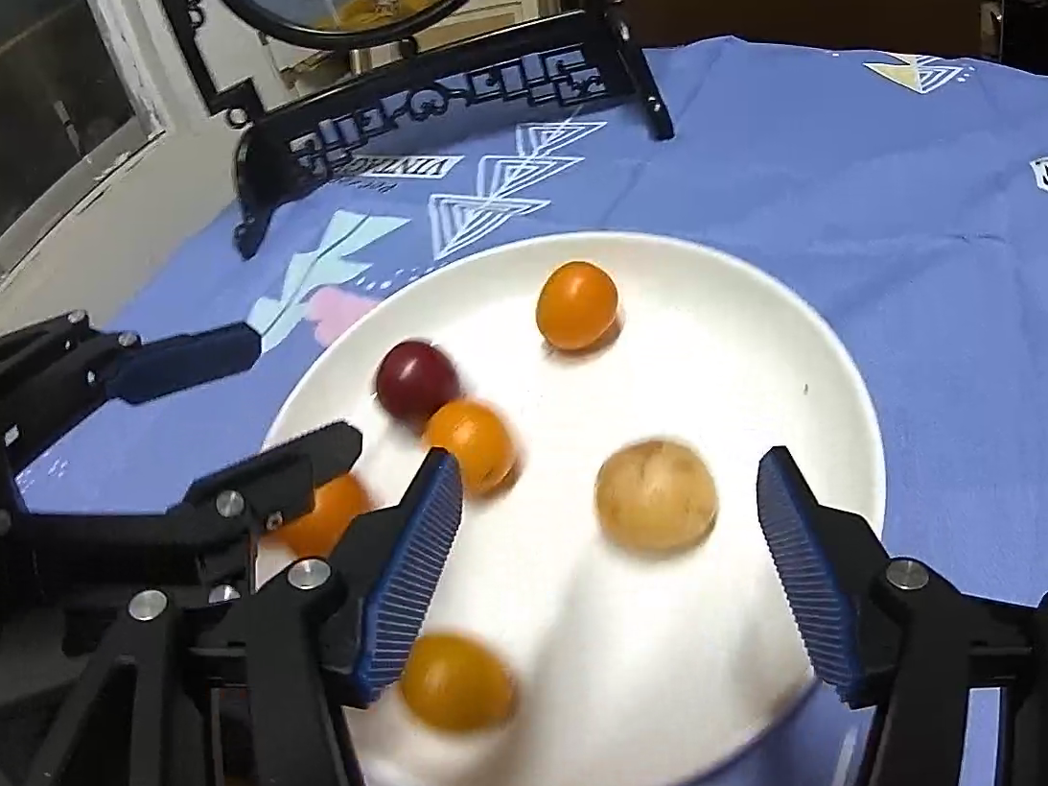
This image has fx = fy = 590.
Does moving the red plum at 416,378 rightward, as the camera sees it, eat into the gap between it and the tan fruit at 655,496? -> Yes.
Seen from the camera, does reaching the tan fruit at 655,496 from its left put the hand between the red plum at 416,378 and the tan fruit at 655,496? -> Yes.
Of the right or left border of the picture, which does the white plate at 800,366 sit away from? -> Left.
